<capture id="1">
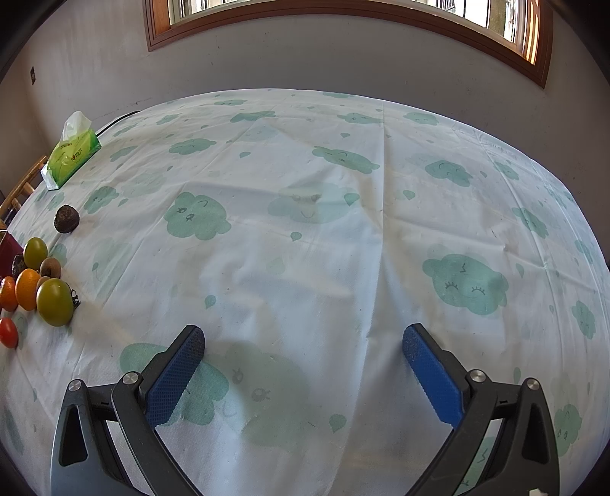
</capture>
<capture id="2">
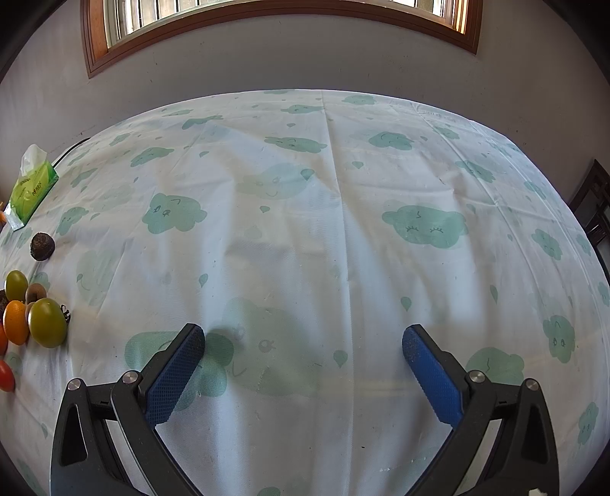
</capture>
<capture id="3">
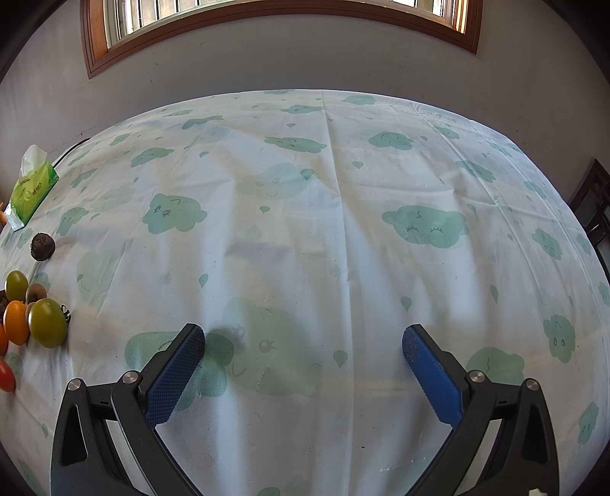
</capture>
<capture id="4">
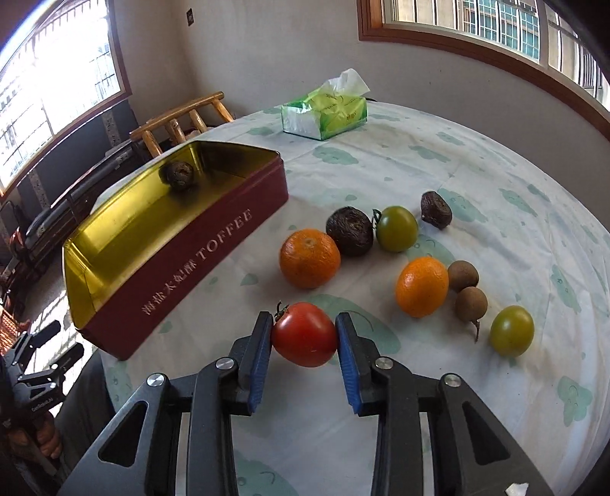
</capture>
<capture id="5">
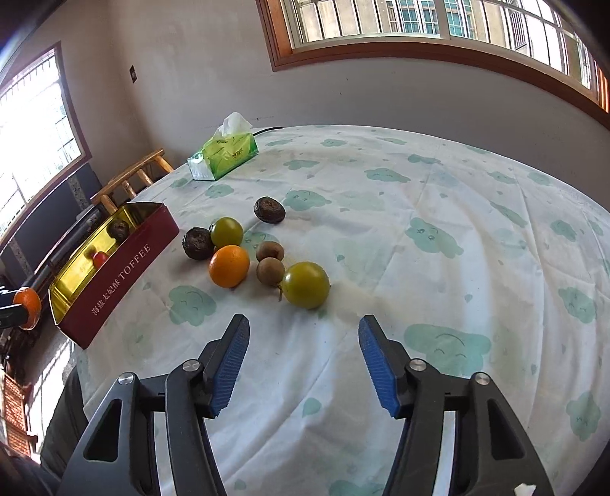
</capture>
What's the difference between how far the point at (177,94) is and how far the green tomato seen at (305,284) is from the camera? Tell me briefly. Roughly 1098 mm farther from the camera.
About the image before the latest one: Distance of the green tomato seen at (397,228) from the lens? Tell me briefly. About 164 mm.
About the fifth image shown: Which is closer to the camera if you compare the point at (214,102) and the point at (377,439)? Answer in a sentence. The point at (377,439) is in front.
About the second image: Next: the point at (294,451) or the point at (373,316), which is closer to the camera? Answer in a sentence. That's the point at (294,451).
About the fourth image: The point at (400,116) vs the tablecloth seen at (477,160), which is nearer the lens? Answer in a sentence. Pretty sure it's the tablecloth seen at (477,160).
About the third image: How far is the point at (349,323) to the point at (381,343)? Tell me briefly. Somewhere around 20 mm.
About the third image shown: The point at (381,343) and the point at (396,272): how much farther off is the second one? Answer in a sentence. It's 25 mm farther away.
